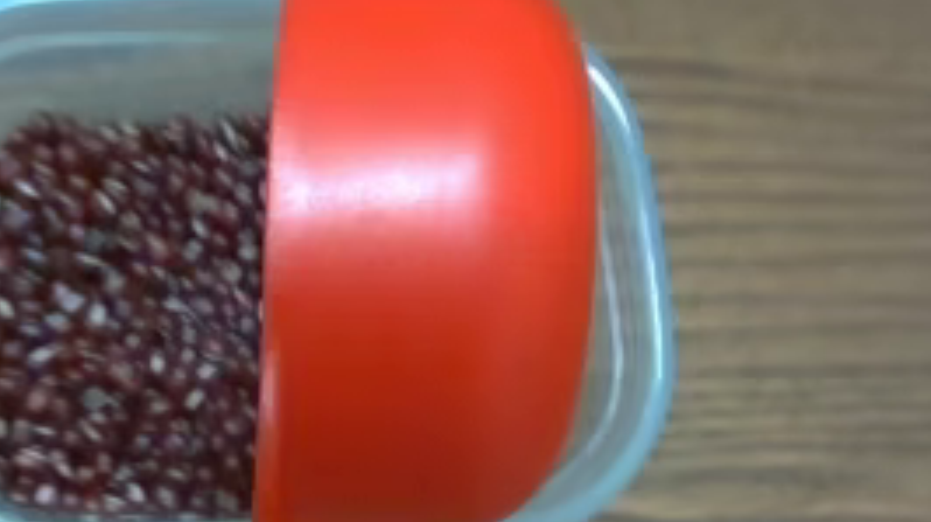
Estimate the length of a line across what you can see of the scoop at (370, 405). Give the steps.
Actual span: about 2.7 cm
Opposite edges: (260, 400), (567, 415)
Span in the image = sqrt((567 - 260)^2 + (415 - 400)^2) = 307 px
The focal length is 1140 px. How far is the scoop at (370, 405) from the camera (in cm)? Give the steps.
Distance = focal length * actual span / span in the image = 1140 * 2.7 / 307 = 10.0 cm
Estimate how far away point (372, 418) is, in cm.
9.6
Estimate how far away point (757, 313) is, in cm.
31.1
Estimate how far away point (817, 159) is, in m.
0.324
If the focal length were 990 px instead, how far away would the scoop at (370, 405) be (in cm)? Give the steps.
Distance = focal length * actual span / span in the image = 990 * 2.7 / 307 = 8.7 cm
